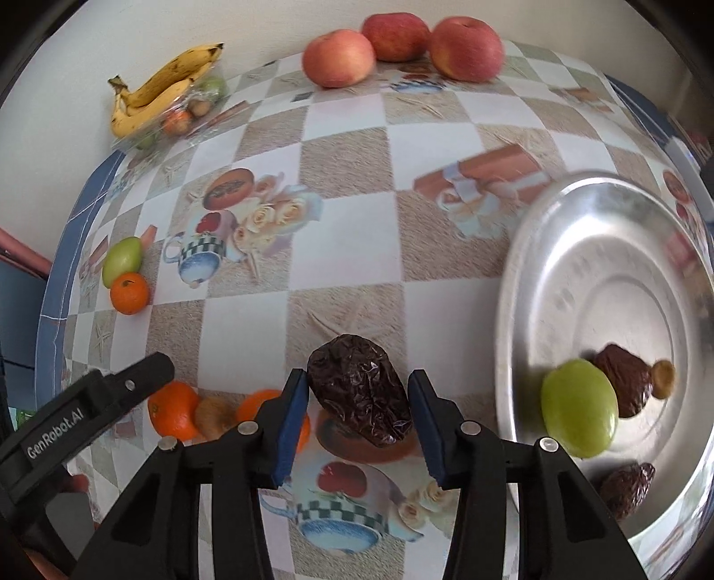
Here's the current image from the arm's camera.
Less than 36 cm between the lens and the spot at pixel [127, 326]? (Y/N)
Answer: Y
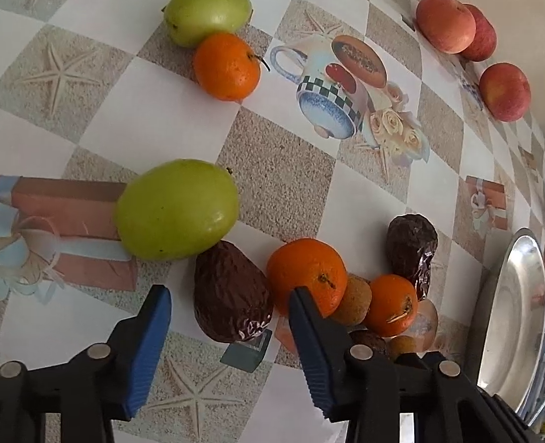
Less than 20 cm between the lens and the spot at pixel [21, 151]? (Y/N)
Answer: Y
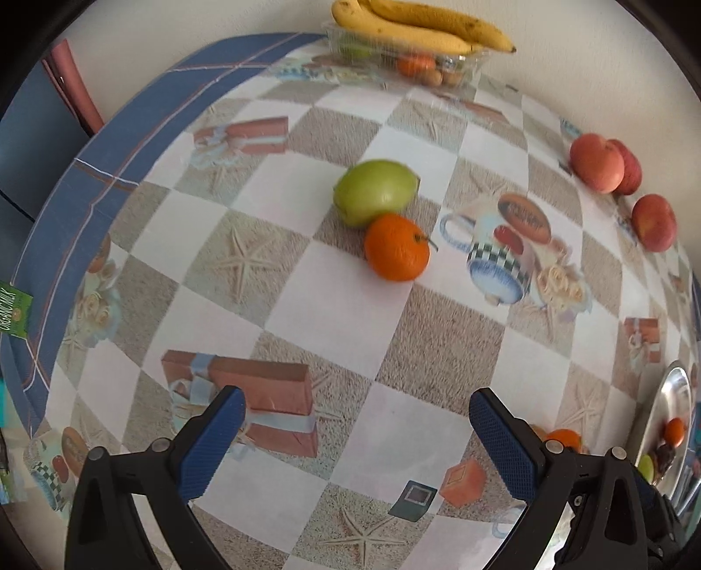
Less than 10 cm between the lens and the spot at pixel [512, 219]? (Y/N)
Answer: N
